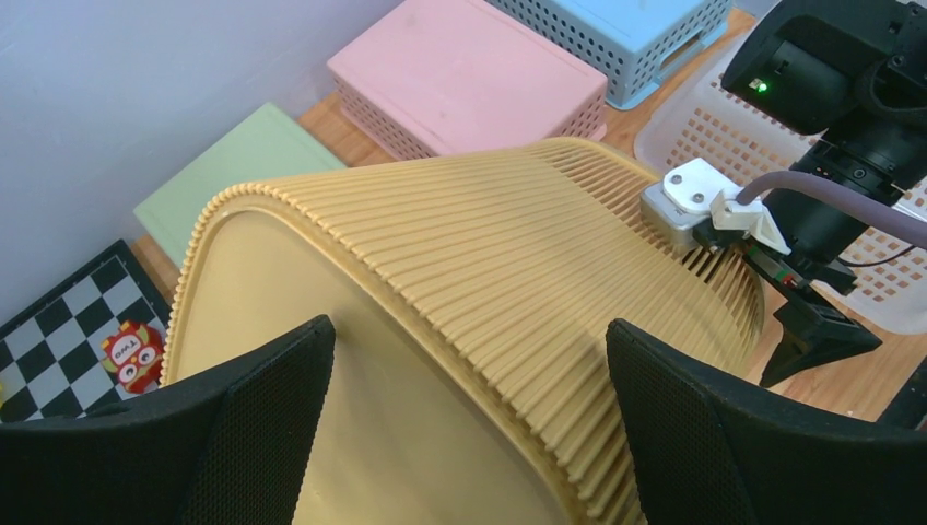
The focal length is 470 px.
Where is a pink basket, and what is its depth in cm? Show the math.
Location: (455, 82)
Opposite edges: (338, 87), (581, 61)
Size in the image = sqrt((581 - 338)**2 + (87 - 61)**2) = 244 px
Actual size ~ 28.2 cm
Distance = focal length * actual size / size in the image = 470 * 28.2 / 244 = 54.3 cm
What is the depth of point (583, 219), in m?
0.249
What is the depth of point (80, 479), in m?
0.054
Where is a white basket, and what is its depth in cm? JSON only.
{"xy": [706, 125], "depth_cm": 47.8}
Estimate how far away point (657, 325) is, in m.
0.191
